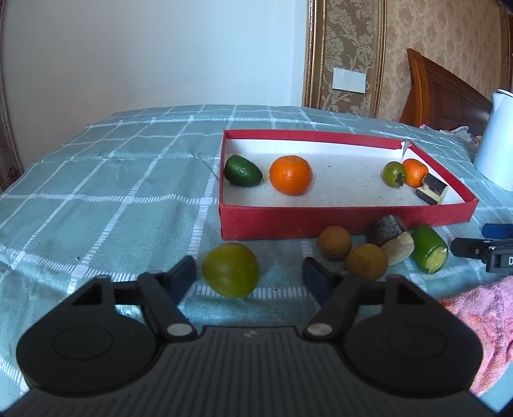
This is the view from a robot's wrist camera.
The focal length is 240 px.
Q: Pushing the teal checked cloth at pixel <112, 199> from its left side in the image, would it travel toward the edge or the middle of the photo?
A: the middle
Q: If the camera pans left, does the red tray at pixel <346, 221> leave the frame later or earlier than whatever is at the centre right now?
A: earlier
